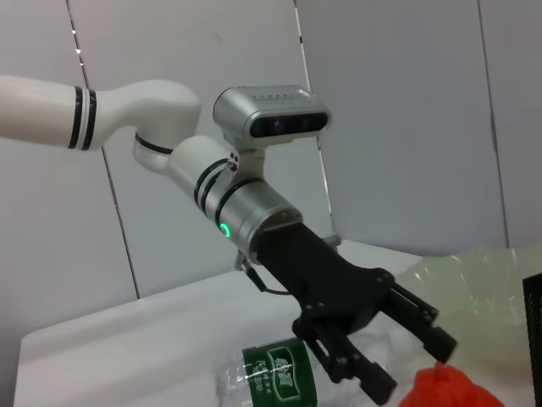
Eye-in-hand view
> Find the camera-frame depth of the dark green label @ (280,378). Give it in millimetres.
427
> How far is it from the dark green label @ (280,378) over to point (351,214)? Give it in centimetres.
59.5
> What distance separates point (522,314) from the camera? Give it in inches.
21.1
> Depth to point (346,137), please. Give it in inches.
37.2
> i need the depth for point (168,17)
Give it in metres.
0.884
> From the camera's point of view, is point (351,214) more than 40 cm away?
yep
